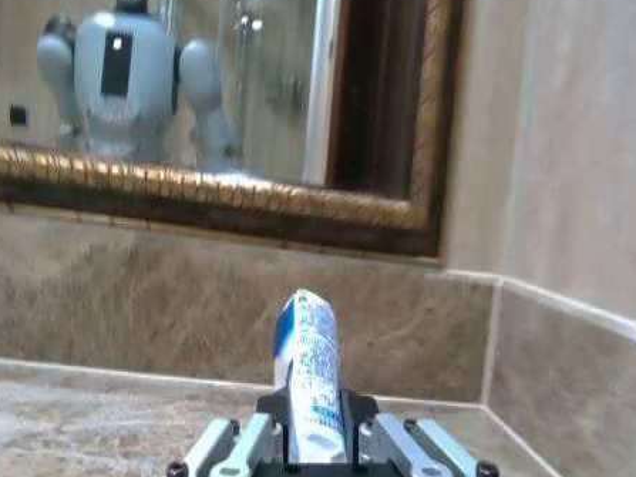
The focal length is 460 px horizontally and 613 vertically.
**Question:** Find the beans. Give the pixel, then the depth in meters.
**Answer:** no beans in view

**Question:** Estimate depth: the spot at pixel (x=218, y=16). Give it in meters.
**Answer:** 0.521 m

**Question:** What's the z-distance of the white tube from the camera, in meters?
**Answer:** 0.218 m

